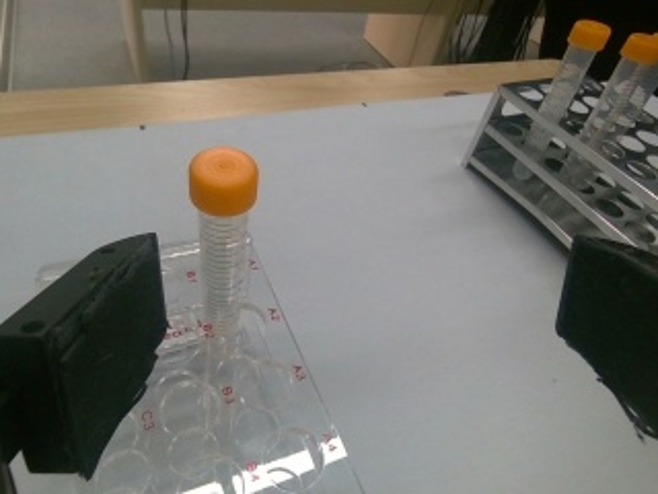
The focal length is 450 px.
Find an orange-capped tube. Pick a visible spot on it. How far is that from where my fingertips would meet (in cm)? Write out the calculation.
Where the fingertips would meet: at (354, 254), depth ≈ 11.2 cm
Orange-capped tube: at (223, 173), depth ≈ 13.2 cm
Ahead = object depth − fingertip depth = 13.2 − 11.2 = 2.0 cm
Right of the fingertips ≈ -3.7 cm
Down from the fingertips ≈ -2.3 cm
Straight-line distance = √(ahead² + right² + down²) = √(2.0² + (-3.7)² + (-2.3)²) = 4.8 cm
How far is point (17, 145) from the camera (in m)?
0.307
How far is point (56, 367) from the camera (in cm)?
6.1
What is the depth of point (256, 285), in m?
0.170
